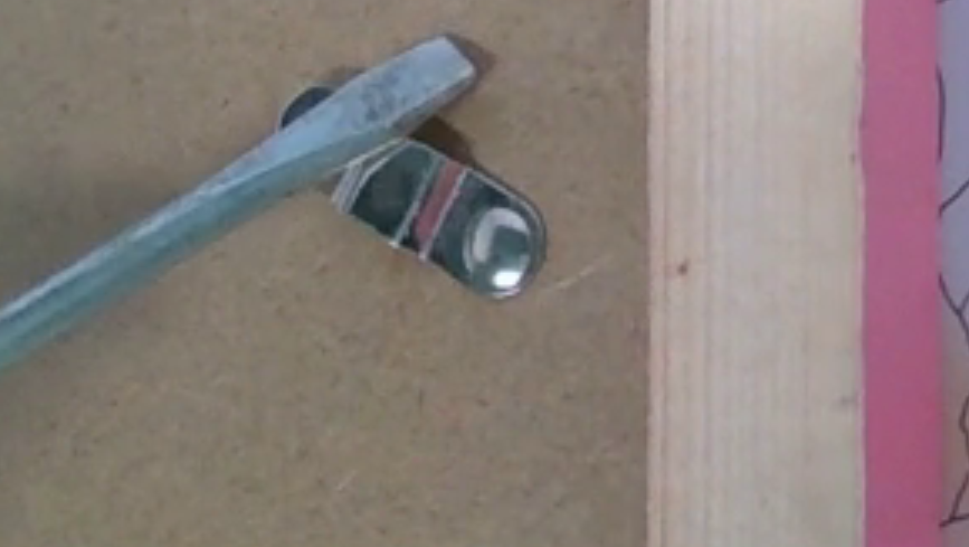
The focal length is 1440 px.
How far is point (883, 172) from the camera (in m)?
0.09
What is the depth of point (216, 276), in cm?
11.6
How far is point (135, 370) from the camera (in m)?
0.12
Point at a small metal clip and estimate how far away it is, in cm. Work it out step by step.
Pixel: (437, 206)
Opposite edges: (359, 162), (539, 266)
Size in the image = √((539 − 359)² + (266 − 162)²) = 208 px
Real size ≈ 1.6 cm
Depth = focal length × real size / size in the image = 1440 × 1.6 / 208 = 11.1 cm
